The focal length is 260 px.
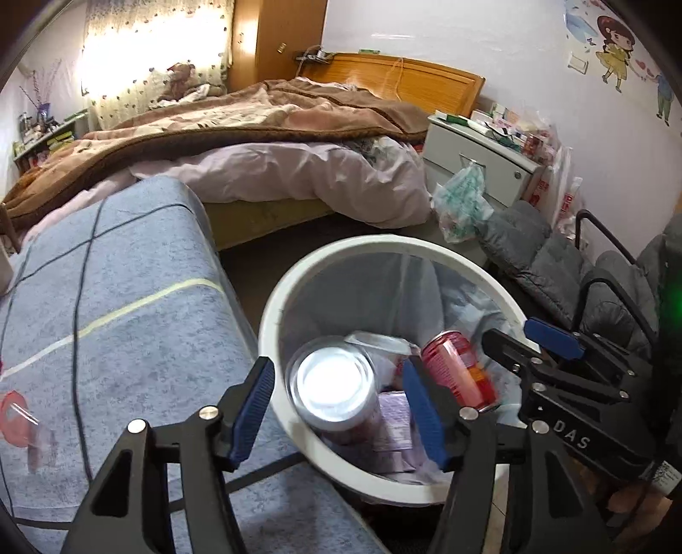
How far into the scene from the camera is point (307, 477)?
0.12m

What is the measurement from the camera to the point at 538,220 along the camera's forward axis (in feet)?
1.73

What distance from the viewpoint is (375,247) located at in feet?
0.85

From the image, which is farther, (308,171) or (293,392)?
(308,171)

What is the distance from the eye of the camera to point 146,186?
12.01 inches

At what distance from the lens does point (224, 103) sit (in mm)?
1257

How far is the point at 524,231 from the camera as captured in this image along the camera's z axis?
466mm

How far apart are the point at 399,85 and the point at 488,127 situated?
0.69m

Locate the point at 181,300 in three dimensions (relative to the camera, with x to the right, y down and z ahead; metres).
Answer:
(-0.121, 0.005, 0.179)

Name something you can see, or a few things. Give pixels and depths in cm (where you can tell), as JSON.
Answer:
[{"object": "blurred clear plastic cup", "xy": [330, 382]}, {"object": "blue-covered tabletop", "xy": [107, 320]}, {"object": "white trash bin", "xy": [273, 307], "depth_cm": 18.7}]

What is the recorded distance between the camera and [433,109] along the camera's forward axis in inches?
38.38

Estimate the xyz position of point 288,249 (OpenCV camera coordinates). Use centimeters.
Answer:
(-15.1, -13.6, 80.2)

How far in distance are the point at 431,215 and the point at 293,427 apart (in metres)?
0.91

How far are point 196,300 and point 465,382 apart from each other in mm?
224

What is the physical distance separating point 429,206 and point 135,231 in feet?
2.76

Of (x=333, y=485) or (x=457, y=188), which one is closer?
(x=333, y=485)

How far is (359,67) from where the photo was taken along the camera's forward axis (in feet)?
3.86

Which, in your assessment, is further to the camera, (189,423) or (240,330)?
(240,330)
